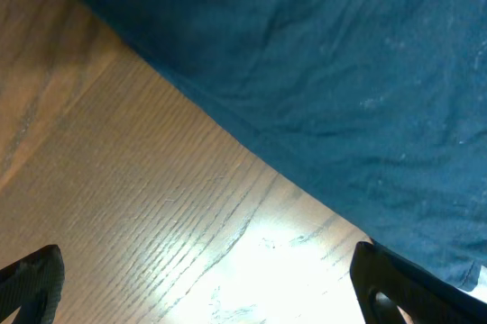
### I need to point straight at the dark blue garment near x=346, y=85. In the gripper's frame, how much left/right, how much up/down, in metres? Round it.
right 0.10, up 0.03

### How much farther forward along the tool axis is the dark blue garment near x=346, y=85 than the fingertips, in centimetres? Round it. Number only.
14

